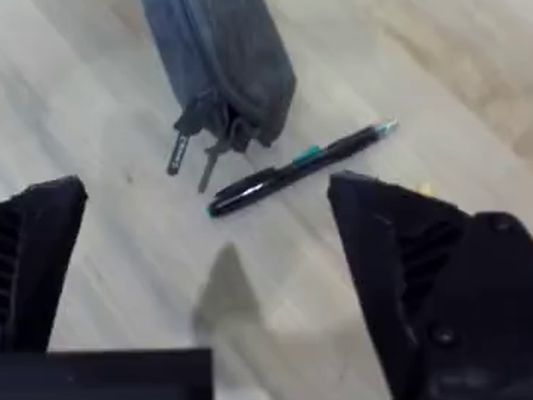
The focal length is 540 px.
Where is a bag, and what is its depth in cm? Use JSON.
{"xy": [205, 11], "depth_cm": 32.2}
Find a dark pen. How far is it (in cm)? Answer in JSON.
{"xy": [300, 167], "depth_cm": 37.5}
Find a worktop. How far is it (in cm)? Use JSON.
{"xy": [493, 53], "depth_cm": 36.7}
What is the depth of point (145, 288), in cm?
39.3
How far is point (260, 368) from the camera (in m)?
0.36
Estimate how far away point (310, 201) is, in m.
0.38
